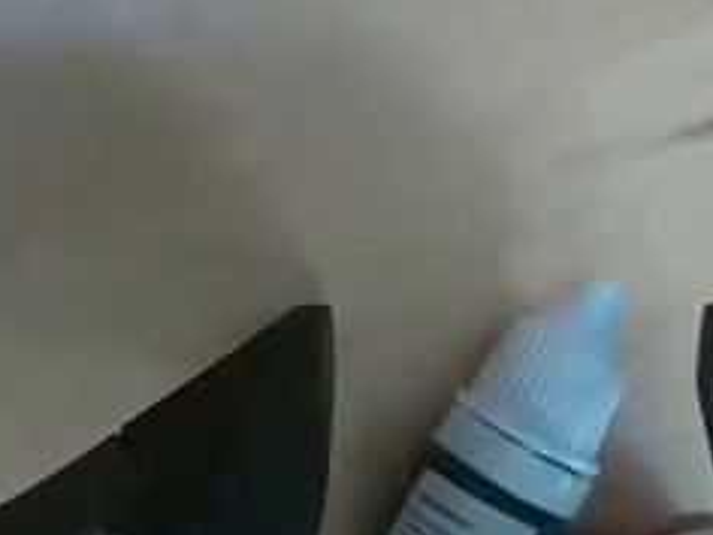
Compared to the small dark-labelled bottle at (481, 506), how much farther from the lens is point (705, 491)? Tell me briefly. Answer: 0.027 m, approximately.
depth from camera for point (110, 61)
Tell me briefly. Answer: Close to 0.102 m.
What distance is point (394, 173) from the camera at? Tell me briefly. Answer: Approximately 0.112 m.
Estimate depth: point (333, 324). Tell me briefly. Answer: It's about 0.114 m away.
